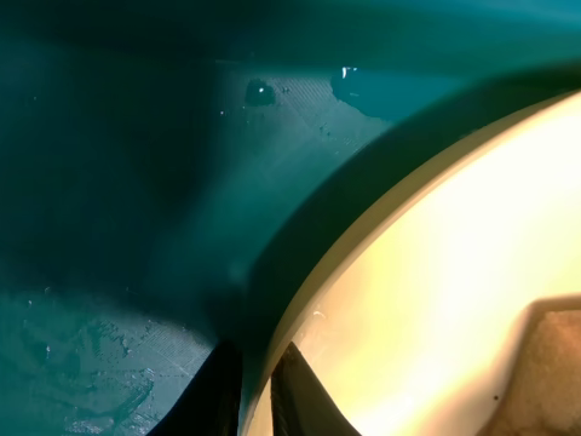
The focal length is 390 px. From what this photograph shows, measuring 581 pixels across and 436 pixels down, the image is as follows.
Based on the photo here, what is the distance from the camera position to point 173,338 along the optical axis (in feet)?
0.310

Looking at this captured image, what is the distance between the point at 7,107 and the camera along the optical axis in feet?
0.223

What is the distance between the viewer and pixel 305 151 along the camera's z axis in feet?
0.271

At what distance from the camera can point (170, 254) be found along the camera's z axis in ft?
0.283

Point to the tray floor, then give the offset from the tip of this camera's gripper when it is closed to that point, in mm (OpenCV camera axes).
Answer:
[50, 182], offset (-39, -41, -20)

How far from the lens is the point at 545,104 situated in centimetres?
9.3

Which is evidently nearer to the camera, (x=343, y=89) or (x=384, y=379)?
(x=343, y=89)

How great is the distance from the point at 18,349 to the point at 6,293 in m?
0.015

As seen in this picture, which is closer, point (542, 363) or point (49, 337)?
point (49, 337)

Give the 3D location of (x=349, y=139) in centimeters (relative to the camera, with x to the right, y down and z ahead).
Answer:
(1.2, -1.6, 8.4)

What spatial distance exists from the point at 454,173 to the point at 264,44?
0.050m

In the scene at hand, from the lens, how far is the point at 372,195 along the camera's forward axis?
92 mm

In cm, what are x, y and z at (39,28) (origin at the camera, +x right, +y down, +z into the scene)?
(-4.4, -3.3, 6.4)

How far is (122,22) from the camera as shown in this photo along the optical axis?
6.7cm

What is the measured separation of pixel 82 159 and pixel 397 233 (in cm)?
7.0

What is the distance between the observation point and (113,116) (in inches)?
2.87

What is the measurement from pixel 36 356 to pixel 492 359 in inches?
4.81

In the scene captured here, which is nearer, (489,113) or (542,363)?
(489,113)
